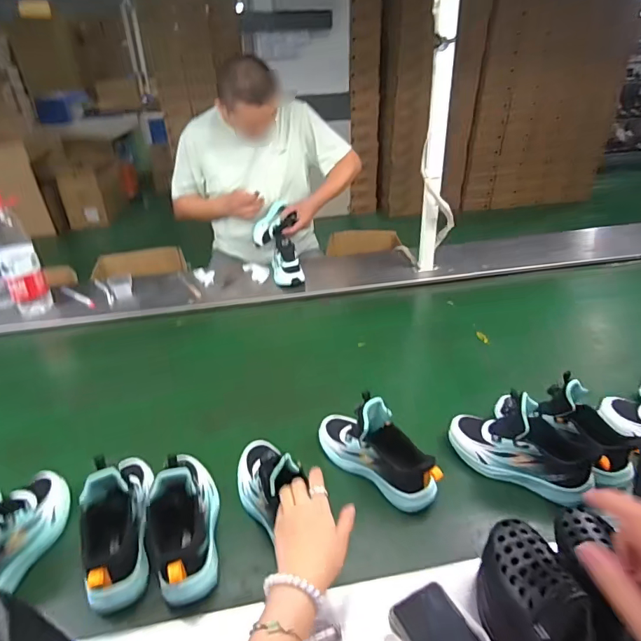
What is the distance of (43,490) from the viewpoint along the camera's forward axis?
0.659 metres

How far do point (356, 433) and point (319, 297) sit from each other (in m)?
0.678

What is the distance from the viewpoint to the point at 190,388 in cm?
121.2

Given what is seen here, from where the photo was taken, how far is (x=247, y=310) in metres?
1.273

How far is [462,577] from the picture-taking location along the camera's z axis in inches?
22.73

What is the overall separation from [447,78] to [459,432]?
0.834 metres

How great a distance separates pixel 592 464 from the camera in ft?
2.121

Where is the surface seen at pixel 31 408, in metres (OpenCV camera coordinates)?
(-0.664, 0.199, 0.995)

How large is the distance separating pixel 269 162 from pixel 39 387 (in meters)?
0.943

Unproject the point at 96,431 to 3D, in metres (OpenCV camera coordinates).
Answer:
(-0.540, 0.264, 1.048)

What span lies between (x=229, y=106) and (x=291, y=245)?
43.7 cm

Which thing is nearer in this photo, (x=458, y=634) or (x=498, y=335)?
(x=458, y=634)

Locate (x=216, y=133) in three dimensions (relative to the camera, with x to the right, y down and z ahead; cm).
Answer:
(-33.9, -61.4, 139.4)

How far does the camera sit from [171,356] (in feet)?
3.893

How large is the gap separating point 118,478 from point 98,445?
534 millimetres

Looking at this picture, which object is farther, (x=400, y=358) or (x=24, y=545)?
(x=400, y=358)

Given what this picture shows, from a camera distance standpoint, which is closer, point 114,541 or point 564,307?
point 114,541

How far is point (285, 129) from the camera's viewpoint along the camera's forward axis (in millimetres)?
1420

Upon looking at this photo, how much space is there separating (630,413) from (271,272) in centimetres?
90.7

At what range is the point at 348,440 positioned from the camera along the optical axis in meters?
0.698

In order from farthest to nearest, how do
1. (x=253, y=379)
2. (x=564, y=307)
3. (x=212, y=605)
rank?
(x=253, y=379) → (x=564, y=307) → (x=212, y=605)

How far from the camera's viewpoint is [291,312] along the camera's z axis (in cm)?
131.3

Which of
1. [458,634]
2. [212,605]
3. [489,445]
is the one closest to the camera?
[458,634]
